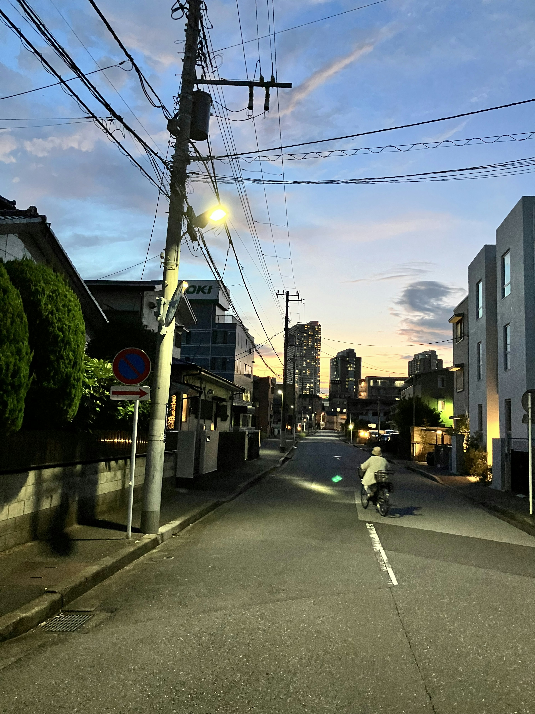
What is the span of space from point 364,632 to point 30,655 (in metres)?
2.86

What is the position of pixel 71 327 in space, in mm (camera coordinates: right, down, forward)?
(-3033, -458, 8875)

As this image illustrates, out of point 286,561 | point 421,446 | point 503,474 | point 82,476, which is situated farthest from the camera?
point 421,446

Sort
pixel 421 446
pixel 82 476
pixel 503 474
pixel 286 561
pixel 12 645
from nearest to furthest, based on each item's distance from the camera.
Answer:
pixel 12 645
pixel 286 561
pixel 82 476
pixel 503 474
pixel 421 446

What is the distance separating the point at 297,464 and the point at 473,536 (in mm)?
23429

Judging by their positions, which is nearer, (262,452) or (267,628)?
(267,628)

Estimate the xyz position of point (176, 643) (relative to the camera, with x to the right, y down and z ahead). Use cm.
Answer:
(-78, 244, 489)

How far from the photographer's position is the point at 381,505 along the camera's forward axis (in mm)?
13336

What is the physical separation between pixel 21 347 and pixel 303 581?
4508 millimetres

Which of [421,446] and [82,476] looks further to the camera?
[421,446]

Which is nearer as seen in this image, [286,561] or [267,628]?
[267,628]

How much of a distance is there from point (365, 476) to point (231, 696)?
34.6 ft

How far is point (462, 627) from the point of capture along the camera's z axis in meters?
5.44

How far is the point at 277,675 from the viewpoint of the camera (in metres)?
4.25

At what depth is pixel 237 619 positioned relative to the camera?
5559 mm

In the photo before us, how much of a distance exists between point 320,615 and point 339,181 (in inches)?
424

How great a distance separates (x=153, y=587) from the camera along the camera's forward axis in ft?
22.1

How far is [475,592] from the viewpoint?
676 cm

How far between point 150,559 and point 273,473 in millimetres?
19025

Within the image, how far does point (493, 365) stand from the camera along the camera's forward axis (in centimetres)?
2731

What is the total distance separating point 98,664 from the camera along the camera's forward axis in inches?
174

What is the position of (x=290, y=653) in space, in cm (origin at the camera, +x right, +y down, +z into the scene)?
(19, 242, 469)

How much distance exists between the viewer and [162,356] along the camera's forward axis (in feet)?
33.3
